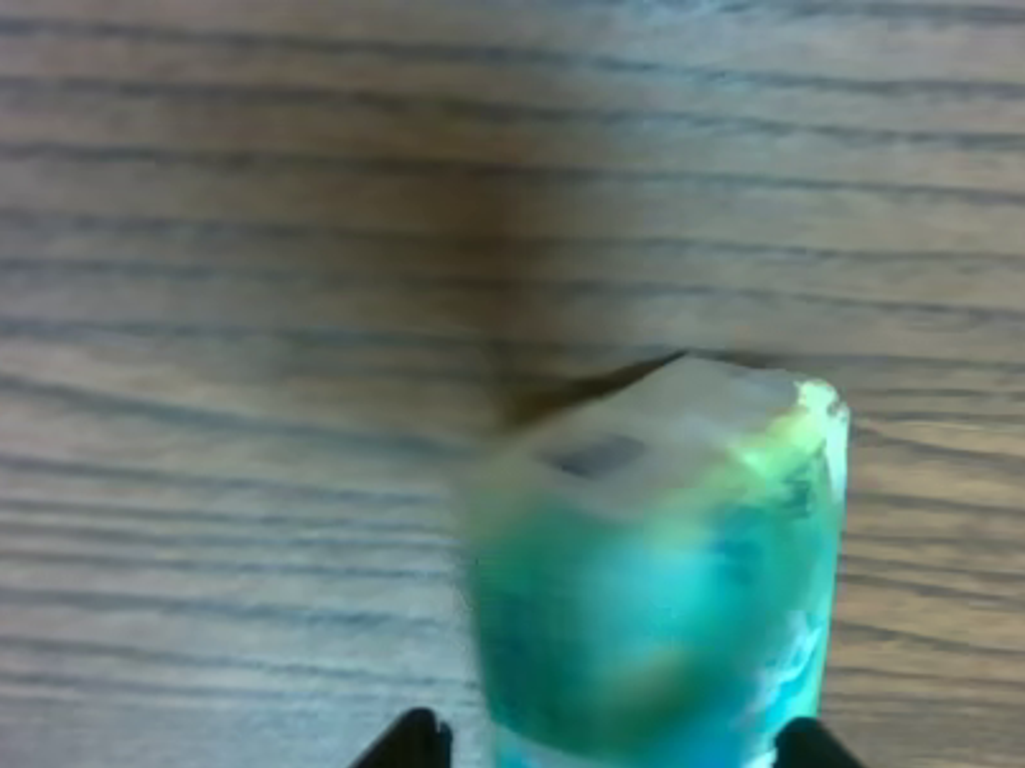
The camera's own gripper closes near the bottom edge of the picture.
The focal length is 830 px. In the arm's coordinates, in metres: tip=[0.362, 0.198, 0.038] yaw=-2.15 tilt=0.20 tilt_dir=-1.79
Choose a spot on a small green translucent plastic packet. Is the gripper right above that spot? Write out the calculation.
Small green translucent plastic packet: pixel (652, 509)
Spot straight below the gripper: (625, 721)
Offset right in the picture: about 0.005 m
Offset up in the picture: about 0.024 m
Picture right, in the arm's axes = (cos(yaw), sin(yaw)) = (cos(-2.15), sin(-2.15)) = (-0.547, -0.837)
Picture up, in the arm's axes = (-sin(yaw), cos(yaw)) = (0.837, -0.547)
Move = offset right * picture right + offset up * picture up = 0.005 * (-0.547, -0.837) + 0.024 * (0.837, -0.547) = (0.017, -0.017) m
Goal = tip + move = (0.362, 0.198) + (0.017, -0.017) = (0.379, 0.181) m
Distance to move = sqrt(0.017^2 + (-0.017)^2) = 0.024 m
Lined up (within 0.02 m)? 0.024 >= 0.02, so no
